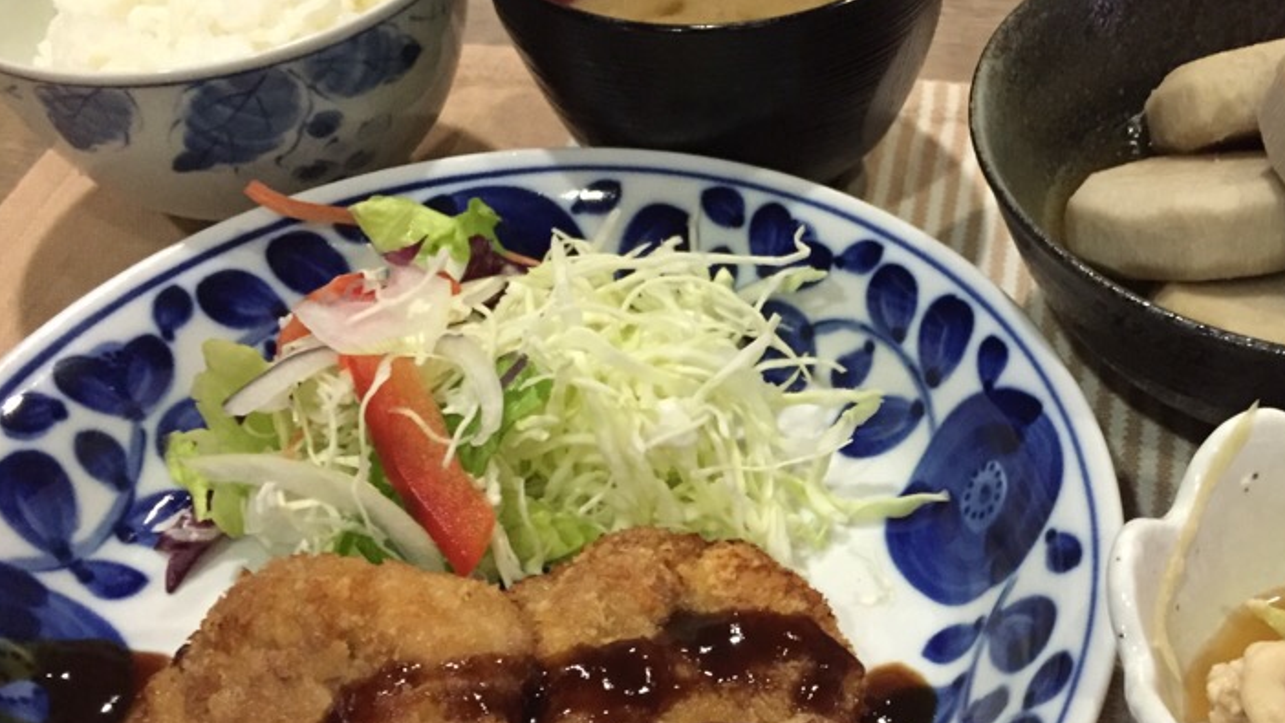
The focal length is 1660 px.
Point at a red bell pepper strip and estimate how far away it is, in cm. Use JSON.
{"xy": [412, 440], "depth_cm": 38.1}
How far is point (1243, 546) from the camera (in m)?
0.328
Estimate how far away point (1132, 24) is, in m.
0.425
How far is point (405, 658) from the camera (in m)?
0.337
